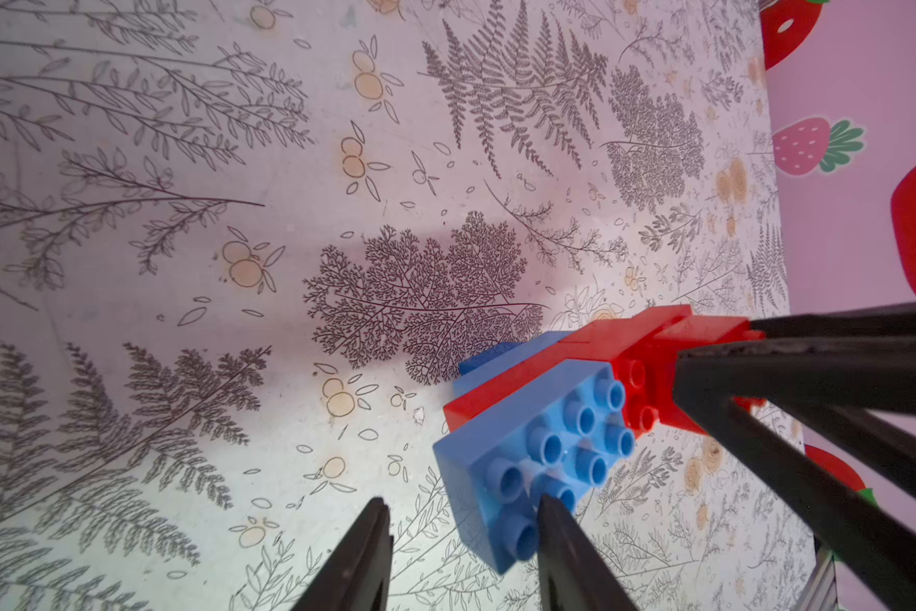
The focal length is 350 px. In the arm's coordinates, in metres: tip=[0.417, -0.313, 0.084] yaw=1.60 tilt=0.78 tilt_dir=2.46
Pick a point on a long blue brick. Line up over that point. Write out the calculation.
Long blue brick: pixel (548, 441)
Going straight down, the gripper lands at: (467, 509)
Gap right in the picture ≈ 0.015 m
Gap up in the picture ≈ 0.018 m
Picture right, in the arm's axes = (cos(yaw), sin(yaw)) = (cos(1.60), sin(1.60)) = (-0.029, 1.000)
Picture up, in the arm's axes = (-sin(yaw), cos(yaw)) = (-1.000, -0.029)
Move = gap right · picture right + gap up · picture up = 0.015 · (-0.029, 1.000) + 0.018 · (-1.000, -0.029) = (-0.018, 0.014) m
Target = tip + move = (0.417, -0.313) + (-0.018, 0.014) = (0.399, -0.299) m
Distance to move = √((-0.018)² + 0.014²) = 0.023 m
Lined up before the move (within 0.02 m)? 0.023 ≥ 0.02, so no
